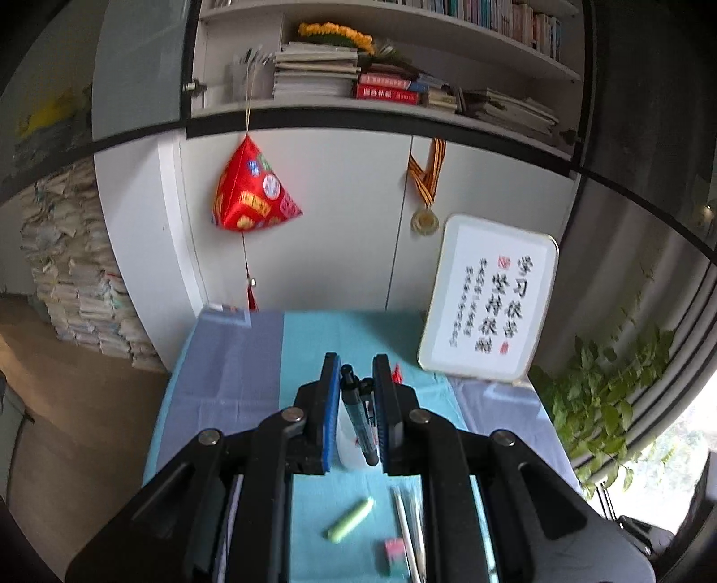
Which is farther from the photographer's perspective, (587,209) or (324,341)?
(587,209)

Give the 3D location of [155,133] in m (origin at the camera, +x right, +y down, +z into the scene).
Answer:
(-0.382, -0.297, 0.339)

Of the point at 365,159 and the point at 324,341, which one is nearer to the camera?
the point at 324,341

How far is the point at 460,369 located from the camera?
39.4 centimetres

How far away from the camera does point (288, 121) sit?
1.560ft

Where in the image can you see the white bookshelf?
(478,67)

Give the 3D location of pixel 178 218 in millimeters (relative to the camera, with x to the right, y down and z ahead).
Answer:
(-433, -178, 532)

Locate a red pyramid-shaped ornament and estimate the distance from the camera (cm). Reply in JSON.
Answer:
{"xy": [253, 189], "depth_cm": 44.0}

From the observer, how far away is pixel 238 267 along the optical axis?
2.138 ft

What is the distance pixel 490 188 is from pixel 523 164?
0.117m

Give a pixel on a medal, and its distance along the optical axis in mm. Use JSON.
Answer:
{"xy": [425, 220], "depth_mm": 619}

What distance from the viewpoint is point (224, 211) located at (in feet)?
1.337

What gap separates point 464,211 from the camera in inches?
24.31

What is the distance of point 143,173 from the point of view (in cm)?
41.5

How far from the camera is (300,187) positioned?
21.73 inches

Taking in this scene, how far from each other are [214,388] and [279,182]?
0.388 meters

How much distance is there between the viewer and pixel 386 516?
22.7 cm

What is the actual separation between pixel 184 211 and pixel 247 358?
1.358 feet

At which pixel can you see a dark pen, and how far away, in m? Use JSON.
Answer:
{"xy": [361, 422], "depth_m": 0.124}

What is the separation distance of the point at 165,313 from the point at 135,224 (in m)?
0.280
